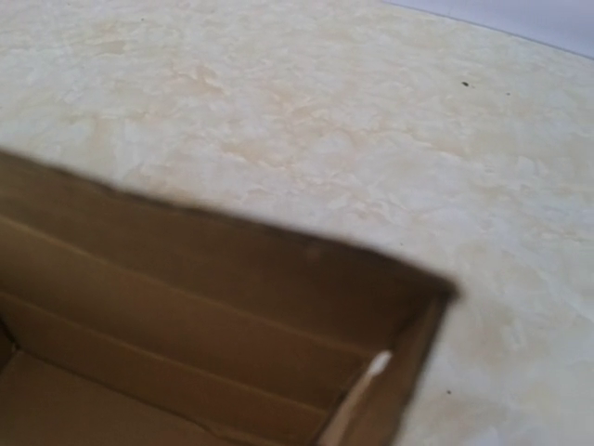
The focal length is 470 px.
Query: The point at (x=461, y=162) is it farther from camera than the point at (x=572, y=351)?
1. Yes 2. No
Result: 1
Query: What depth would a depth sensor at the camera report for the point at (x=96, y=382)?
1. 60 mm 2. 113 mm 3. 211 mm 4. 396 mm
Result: 3
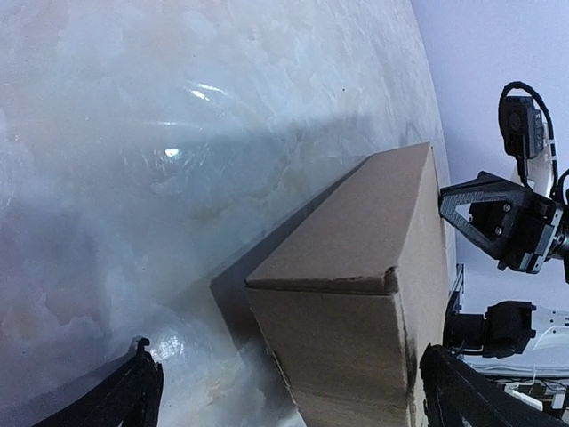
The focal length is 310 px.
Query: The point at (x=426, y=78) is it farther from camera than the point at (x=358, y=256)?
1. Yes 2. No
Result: 1
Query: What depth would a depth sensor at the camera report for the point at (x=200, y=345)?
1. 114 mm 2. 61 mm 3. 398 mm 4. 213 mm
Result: 1
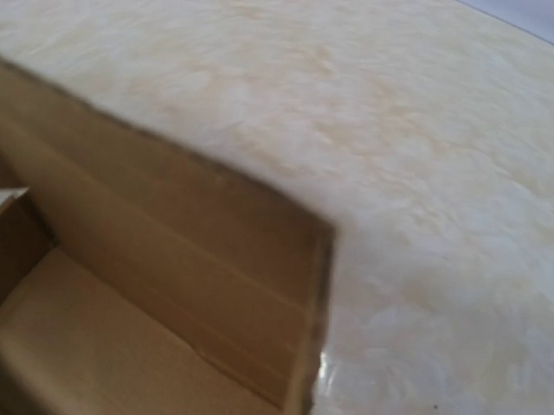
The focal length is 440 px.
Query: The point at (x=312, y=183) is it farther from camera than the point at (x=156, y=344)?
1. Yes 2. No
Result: 1
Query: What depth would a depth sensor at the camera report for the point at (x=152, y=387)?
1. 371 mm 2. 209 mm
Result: 2
